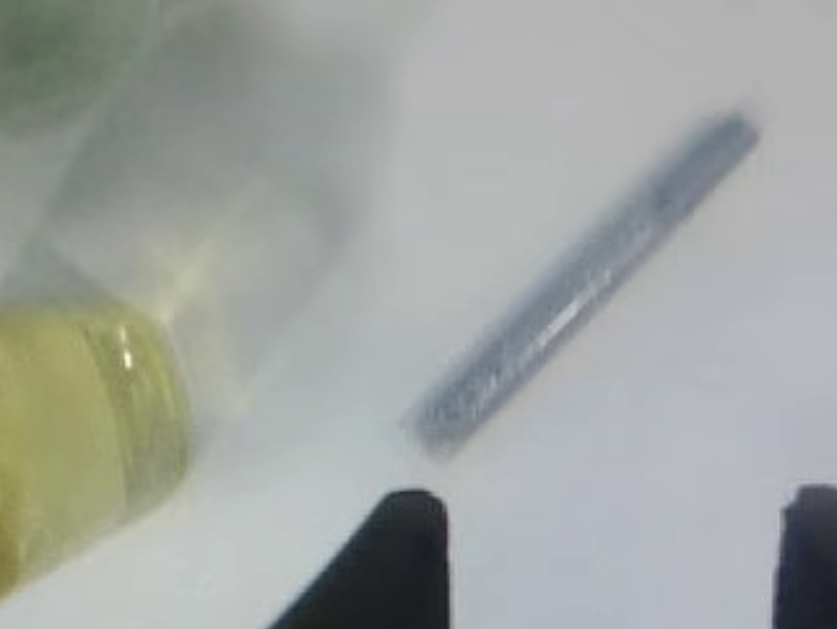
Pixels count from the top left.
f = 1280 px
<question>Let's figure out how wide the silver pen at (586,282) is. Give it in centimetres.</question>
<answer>1.8 centimetres</answer>
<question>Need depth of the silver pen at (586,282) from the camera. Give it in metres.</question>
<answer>The depth is 0.355 metres.</answer>
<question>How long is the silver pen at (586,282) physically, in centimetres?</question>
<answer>Probably 12.9 centimetres.</answer>
